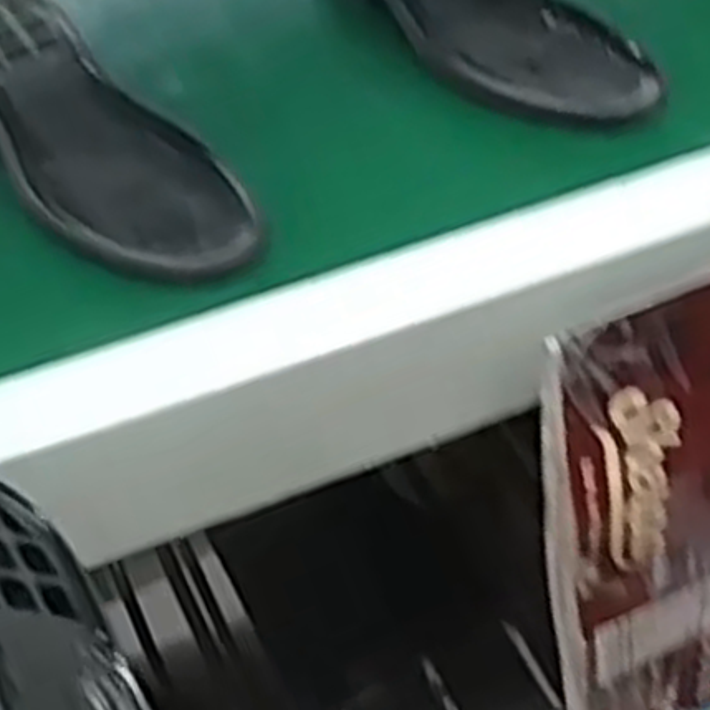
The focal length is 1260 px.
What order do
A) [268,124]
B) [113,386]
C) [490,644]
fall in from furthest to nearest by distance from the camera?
1. [490,644]
2. [268,124]
3. [113,386]

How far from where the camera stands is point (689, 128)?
24.02 inches

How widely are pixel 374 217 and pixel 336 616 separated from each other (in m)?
0.302

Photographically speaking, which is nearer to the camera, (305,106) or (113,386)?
(113,386)

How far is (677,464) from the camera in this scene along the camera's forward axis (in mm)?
591

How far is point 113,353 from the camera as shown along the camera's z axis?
512 millimetres

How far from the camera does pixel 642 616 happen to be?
2.125 feet

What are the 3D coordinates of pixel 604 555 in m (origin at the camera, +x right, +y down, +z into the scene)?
(0.121, 0.097, 0.604)

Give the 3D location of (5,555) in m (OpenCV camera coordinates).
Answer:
(-0.107, 0.061, 0.383)

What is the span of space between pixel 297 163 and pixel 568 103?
133mm

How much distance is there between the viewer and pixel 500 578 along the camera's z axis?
2.787 feet

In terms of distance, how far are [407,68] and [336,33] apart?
47 mm

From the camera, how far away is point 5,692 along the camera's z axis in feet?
1.083

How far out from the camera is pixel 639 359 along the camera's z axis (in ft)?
1.807

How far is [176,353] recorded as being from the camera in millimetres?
514

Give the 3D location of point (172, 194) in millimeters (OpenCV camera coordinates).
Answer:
(-82, -71, 579)

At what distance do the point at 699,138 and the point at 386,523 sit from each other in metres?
0.339

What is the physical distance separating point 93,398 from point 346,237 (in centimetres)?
15.9

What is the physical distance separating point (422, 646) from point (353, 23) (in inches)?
15.28

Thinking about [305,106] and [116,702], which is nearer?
[116,702]

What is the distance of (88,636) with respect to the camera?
37.8 cm

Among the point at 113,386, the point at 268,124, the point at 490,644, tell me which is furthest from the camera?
the point at 490,644

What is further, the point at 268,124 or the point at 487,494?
the point at 487,494
